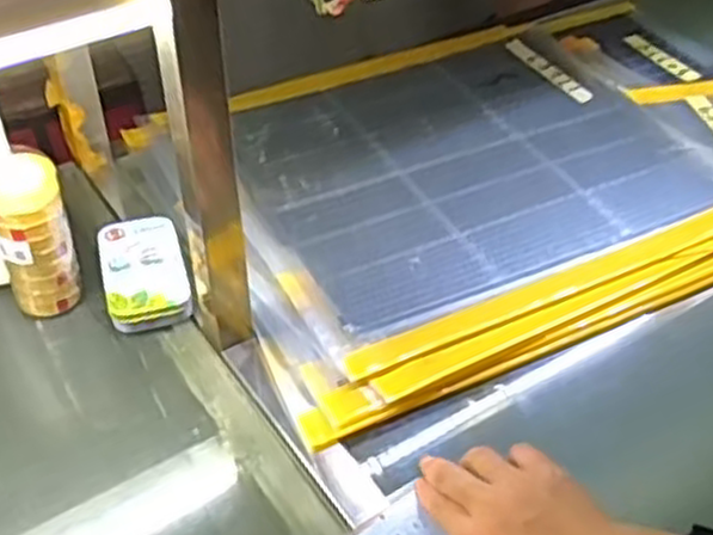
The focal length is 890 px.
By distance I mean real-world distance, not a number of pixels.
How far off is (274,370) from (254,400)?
0.029m

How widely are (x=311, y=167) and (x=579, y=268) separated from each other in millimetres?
264

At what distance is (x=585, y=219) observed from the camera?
0.769 meters

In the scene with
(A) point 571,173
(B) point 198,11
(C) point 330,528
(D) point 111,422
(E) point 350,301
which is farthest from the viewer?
(A) point 571,173

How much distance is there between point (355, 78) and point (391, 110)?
83mm

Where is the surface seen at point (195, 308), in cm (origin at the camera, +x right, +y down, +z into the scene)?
(-12.4, 3.2, 68.3)

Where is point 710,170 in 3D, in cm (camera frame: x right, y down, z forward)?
(32.7, -8.9, 82.5)

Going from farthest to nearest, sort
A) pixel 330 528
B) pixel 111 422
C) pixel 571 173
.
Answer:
pixel 571 173 → pixel 111 422 → pixel 330 528

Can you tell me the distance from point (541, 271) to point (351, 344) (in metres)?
0.173

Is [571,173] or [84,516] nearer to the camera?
[84,516]

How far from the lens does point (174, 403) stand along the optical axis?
62.4 centimetres

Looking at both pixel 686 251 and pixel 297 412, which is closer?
pixel 297 412

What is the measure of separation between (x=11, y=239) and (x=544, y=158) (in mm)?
482

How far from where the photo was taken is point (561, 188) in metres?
0.806

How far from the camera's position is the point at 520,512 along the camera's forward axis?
476 millimetres

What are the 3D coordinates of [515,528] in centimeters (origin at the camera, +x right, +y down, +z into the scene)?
(8.6, 14.1, 47.1)

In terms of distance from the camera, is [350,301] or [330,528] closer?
[330,528]

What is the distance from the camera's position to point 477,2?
181.3 cm

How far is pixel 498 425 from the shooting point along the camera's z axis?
968mm

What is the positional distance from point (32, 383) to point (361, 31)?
1.407 m

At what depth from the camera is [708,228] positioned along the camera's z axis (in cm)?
75.1

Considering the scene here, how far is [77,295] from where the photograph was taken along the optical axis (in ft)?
2.229

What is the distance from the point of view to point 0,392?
2.115ft
